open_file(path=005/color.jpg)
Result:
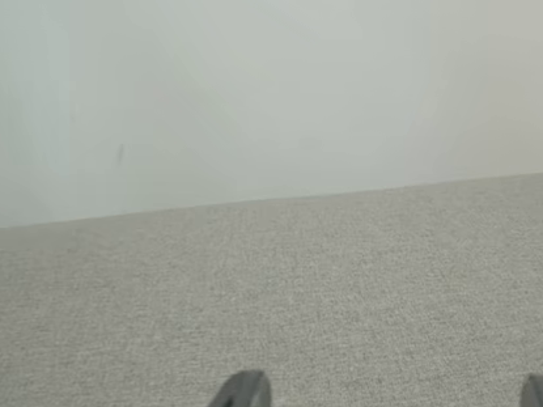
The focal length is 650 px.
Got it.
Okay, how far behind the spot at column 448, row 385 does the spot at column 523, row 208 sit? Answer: 16.8 centimetres
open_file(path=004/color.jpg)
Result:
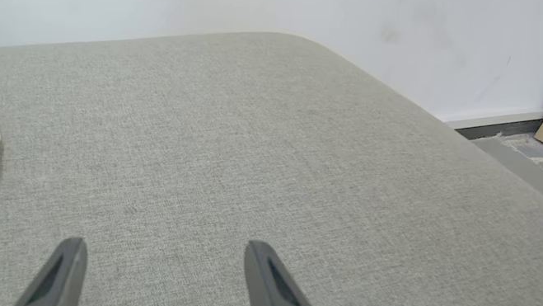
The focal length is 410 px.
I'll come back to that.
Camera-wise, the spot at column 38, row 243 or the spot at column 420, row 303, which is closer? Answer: The spot at column 38, row 243
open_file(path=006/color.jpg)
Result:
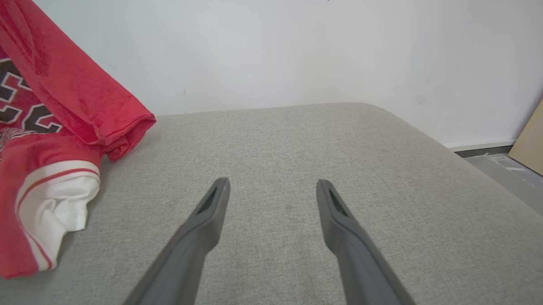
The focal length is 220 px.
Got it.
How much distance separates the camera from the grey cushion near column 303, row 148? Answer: 29.5 centimetres
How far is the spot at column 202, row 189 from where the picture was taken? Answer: 22.7 centimetres
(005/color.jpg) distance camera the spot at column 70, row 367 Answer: 28.2 centimetres
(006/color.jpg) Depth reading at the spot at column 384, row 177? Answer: 25.1 centimetres
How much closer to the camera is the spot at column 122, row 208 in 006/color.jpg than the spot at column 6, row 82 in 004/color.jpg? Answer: 7.2 centimetres
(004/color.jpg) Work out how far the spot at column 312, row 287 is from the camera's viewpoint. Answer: 18.8 centimetres
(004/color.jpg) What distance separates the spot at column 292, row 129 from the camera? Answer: 29.6 centimetres
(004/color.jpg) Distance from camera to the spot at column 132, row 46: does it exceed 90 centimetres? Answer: No
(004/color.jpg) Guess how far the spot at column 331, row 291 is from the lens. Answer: 18.9 centimetres
